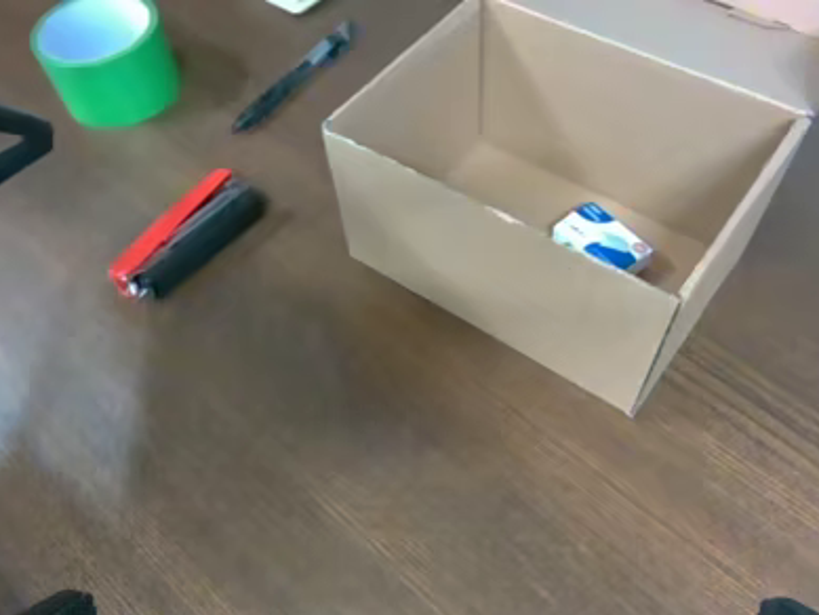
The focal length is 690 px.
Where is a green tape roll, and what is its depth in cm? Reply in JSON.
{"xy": [76, 38], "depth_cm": 51.0}
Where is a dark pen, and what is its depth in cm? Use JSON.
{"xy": [329, 51], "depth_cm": 52.3}
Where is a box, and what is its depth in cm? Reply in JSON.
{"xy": [624, 104], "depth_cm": 37.6}
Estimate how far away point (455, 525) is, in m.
0.331
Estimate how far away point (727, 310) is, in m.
0.387
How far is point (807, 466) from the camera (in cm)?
33.7
